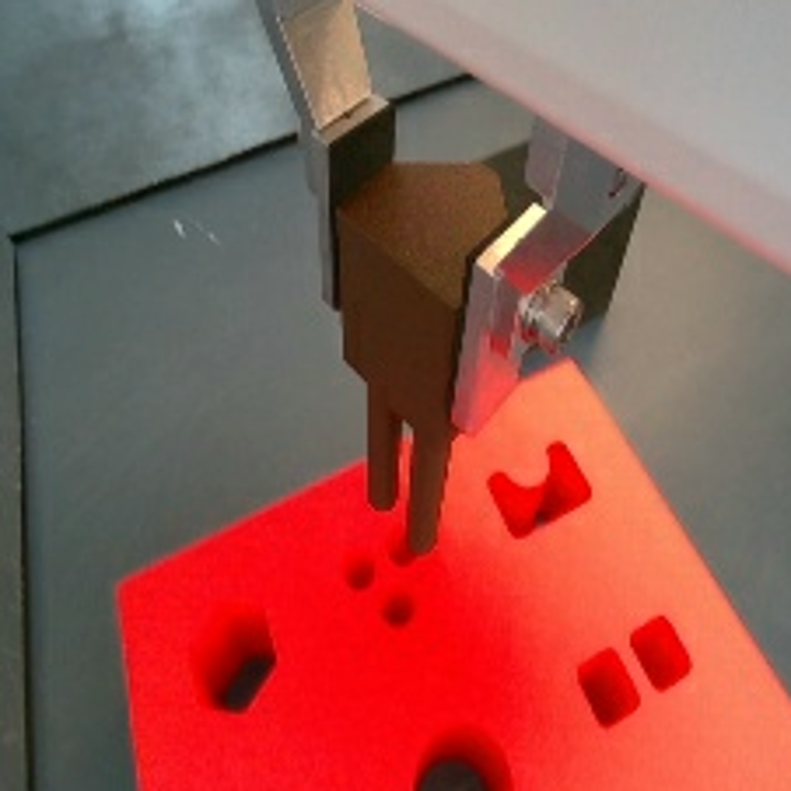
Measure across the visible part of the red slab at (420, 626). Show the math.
Physical size ~ 24.8 cm
Endpoints: (124, 626), (740, 626)
Apparent size = 740 - 124 = 616 px
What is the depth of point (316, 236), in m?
0.405
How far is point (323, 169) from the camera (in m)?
0.131
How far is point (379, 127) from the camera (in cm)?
13.5
